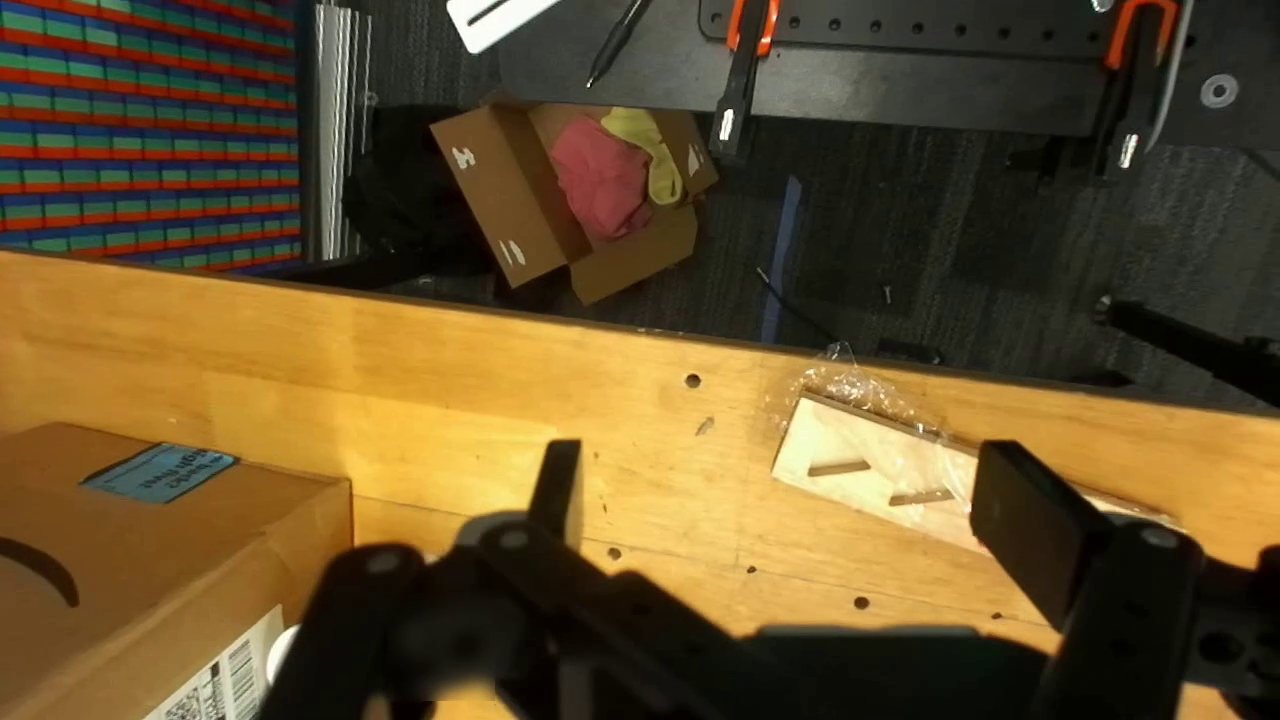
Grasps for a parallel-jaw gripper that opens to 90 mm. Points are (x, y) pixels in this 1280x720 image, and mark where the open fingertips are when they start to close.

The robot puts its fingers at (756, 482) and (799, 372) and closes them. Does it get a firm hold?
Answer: No

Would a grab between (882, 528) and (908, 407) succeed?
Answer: Yes

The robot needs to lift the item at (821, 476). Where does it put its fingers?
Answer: [[855, 521], [901, 403]]

